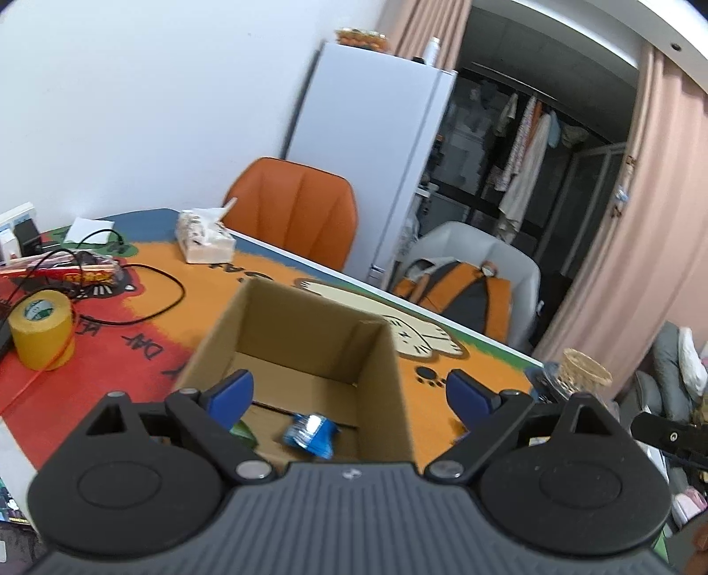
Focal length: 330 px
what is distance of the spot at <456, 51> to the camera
around 124.4 centimeters
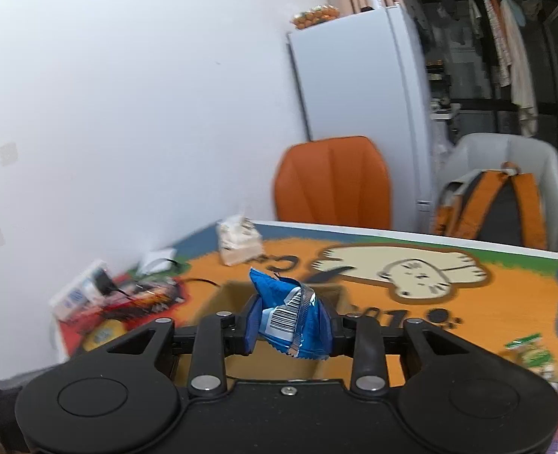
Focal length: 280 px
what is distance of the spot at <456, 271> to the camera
around 39.3 centimeters
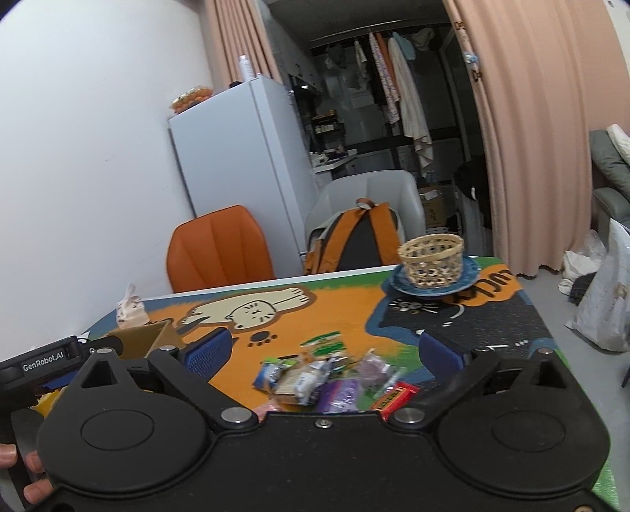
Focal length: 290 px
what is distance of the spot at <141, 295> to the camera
around 100.2 centimeters
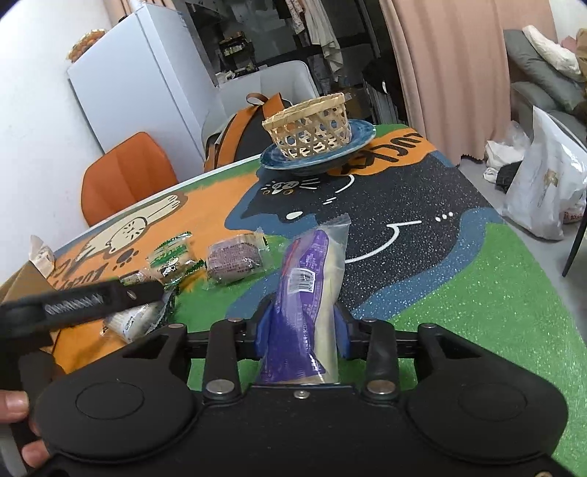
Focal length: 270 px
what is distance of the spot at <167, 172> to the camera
around 96.7 centimeters
